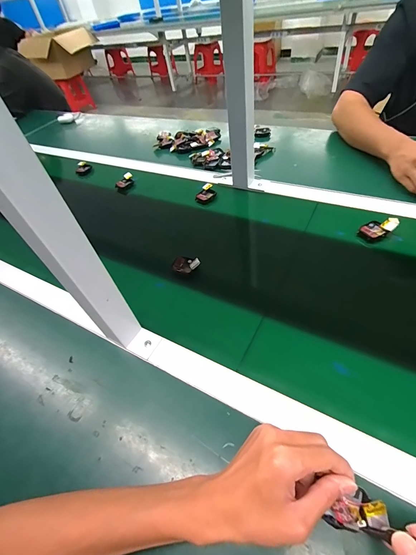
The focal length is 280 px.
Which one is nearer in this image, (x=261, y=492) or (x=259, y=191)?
(x=261, y=492)

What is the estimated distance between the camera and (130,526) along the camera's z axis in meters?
0.241

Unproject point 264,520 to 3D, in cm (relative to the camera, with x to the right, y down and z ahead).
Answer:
(4.6, 19.9, 22.8)

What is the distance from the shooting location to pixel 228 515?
0.235 m

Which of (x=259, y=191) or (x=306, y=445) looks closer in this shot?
(x=306, y=445)

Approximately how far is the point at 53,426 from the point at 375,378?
407mm

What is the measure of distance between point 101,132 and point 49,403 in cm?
104.2

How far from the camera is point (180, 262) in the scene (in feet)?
1.680

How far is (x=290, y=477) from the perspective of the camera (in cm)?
22.6

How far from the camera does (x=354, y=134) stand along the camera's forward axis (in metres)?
0.672

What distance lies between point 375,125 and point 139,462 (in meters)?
0.780

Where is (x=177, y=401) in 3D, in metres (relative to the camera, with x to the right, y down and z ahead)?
(-0.038, 0.154, 0.345)

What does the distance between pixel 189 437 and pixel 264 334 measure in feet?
0.534

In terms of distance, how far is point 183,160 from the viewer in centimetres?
79.7

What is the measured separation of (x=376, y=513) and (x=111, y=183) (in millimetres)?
847

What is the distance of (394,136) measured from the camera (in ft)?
1.895

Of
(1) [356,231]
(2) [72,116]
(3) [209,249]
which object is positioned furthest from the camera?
(2) [72,116]

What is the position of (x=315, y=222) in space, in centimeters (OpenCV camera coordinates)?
(20.8, -10.6, 53.6)

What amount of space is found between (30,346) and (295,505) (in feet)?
1.354

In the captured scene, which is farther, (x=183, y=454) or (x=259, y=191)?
(x=259, y=191)

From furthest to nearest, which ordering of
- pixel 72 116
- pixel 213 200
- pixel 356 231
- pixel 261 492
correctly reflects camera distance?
pixel 72 116 > pixel 213 200 > pixel 356 231 > pixel 261 492

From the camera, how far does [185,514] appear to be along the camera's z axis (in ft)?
0.779

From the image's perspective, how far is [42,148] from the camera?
721 mm
